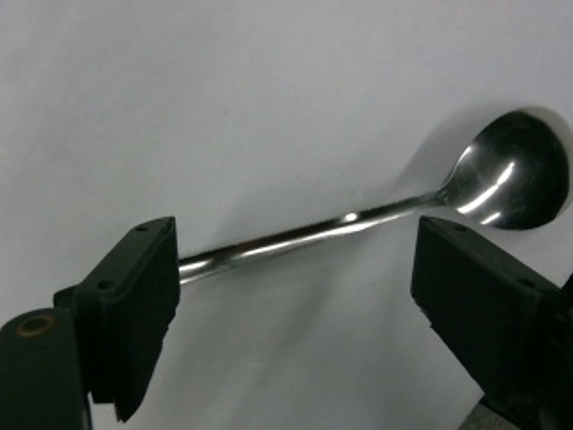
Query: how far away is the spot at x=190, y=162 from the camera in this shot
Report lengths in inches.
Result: 5.0 inches
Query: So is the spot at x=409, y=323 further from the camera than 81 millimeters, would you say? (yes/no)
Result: yes
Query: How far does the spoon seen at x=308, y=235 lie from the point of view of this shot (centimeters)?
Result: 12.8 centimeters
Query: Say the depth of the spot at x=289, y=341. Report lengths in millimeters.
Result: 132 millimeters
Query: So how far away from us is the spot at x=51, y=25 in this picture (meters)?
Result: 0.123 meters
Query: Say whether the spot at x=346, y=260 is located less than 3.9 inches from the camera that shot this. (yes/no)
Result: no
